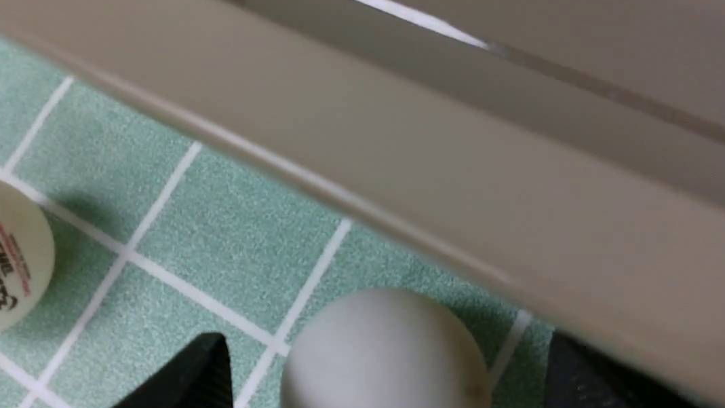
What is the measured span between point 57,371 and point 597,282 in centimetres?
14.4

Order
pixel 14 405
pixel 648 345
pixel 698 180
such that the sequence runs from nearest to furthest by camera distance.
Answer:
pixel 648 345
pixel 698 180
pixel 14 405

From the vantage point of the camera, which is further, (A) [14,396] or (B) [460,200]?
(A) [14,396]

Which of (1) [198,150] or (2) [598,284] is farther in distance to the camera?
(1) [198,150]

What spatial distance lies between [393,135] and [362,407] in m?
0.058

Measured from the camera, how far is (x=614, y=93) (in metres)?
0.145

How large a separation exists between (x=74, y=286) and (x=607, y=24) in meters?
0.150

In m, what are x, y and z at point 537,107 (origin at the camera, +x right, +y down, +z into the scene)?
(0.041, -0.023, 0.146)

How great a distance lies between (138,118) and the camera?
17.4 centimetres

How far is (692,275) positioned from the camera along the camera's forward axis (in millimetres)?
52

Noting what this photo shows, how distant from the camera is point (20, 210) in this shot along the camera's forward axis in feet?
0.475

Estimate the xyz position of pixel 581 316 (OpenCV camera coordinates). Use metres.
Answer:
(0.019, 0.010, 0.053)

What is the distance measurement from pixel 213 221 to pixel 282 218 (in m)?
0.018

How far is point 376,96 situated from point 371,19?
4.13 inches

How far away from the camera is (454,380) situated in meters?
0.105

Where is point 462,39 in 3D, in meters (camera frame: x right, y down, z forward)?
(0.025, -0.041, 0.156)

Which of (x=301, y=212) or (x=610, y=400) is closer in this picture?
(x=610, y=400)

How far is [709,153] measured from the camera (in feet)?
0.444

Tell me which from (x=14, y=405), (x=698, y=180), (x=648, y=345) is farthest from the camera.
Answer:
(x=14, y=405)

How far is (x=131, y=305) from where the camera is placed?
0.156m

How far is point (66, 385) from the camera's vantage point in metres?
0.153

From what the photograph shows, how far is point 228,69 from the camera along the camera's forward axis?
6.6 cm

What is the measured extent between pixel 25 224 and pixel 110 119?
4.3 centimetres
